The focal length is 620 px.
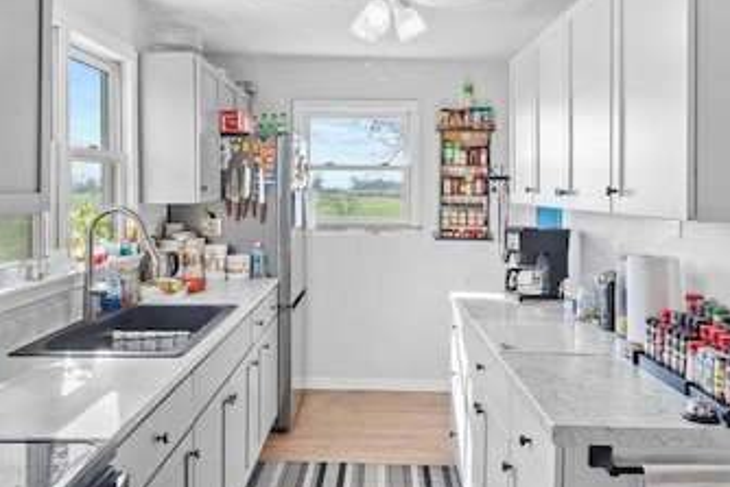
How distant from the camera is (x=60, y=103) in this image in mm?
2497

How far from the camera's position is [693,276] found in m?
2.19

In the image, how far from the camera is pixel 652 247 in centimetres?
252

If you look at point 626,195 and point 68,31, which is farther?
point 68,31

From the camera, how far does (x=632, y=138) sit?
184 centimetres

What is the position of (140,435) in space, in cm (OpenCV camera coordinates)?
(-56, 47, 161)

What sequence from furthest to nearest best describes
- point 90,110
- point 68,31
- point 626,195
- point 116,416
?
point 90,110 → point 68,31 → point 626,195 → point 116,416

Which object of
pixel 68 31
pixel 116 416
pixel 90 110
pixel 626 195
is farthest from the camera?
pixel 90 110

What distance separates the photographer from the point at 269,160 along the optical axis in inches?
151

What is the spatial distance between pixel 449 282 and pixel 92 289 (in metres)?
2.74

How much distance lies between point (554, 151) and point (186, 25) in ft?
7.21

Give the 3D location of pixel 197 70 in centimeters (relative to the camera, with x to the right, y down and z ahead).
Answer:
(-94, -98, 338)

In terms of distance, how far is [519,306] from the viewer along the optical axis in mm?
3082

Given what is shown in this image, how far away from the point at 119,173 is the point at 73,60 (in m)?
0.64

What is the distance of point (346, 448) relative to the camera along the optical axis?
3.68 m

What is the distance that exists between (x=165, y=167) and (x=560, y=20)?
2.16 meters

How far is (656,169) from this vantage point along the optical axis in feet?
5.56

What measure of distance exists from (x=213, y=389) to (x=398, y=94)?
291cm

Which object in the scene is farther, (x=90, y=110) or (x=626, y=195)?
(x=90, y=110)

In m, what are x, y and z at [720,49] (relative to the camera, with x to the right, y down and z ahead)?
(0.88, -0.48, 1.48)

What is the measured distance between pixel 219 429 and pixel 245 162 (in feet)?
6.04

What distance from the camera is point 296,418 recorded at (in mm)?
4149

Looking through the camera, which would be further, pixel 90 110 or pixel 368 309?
pixel 368 309
